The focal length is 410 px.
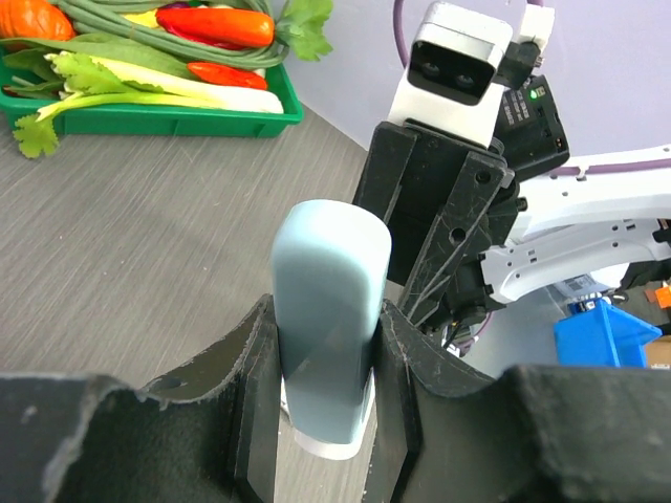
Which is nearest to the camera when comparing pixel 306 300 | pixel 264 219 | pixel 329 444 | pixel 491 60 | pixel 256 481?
pixel 256 481

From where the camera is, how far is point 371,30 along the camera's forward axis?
637 mm

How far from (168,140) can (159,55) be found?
4.14 inches

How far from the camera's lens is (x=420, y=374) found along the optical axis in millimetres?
77

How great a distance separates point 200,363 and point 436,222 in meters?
0.163

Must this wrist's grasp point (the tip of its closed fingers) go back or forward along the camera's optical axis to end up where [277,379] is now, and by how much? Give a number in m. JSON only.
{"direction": "back", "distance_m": 0.031}

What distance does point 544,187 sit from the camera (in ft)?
1.157

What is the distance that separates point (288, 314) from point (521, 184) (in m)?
0.298

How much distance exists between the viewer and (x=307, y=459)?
0.474 metres

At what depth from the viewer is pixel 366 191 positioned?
0.739 feet

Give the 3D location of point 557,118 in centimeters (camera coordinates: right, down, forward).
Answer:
(14.5, -8.9, 26.8)

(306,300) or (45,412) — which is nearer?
(45,412)

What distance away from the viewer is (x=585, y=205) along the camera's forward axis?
0.358m

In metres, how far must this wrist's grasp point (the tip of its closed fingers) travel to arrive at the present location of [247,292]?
0.387

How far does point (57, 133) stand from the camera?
1.529ft

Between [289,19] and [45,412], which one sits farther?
[289,19]

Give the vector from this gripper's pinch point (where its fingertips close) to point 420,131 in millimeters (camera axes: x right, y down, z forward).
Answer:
(49, -84, 74)

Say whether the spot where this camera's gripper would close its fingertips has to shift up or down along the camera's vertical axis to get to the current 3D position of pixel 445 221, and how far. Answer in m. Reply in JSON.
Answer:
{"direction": "up", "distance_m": 0.035}

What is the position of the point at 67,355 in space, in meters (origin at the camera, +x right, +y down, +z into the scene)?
(-0.258, 0.098, 0.392)

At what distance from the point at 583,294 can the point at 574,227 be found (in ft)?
1.618

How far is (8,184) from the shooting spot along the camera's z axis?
424 millimetres

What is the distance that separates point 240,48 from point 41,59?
246mm

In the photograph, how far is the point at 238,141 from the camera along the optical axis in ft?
2.007

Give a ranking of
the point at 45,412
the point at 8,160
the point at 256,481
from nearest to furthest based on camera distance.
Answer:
the point at 45,412 → the point at 256,481 → the point at 8,160

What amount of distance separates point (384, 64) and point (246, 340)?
0.672 m

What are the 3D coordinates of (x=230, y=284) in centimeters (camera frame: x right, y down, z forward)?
(-13.2, 3.8, 51.1)

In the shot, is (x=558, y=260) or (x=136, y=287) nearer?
(x=136, y=287)
